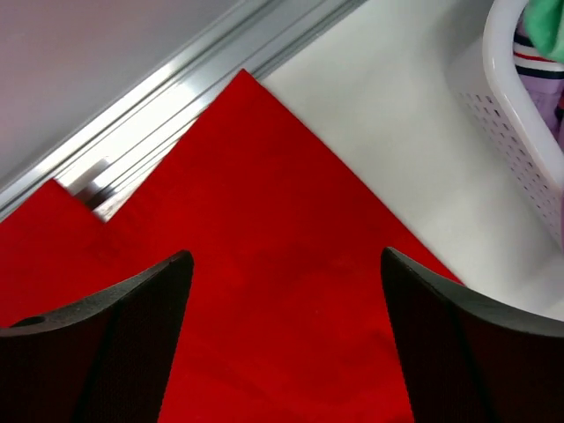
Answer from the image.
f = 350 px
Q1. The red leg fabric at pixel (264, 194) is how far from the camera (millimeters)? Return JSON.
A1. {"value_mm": 264}

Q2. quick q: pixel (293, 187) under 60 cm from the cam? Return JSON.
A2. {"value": true}

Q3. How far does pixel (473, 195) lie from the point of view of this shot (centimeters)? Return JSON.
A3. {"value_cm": 28.9}

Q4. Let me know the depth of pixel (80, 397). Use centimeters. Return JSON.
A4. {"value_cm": 7.0}

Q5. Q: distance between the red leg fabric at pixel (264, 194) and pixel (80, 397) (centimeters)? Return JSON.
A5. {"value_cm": 20.2}

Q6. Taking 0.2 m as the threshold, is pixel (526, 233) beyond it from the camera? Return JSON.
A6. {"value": true}

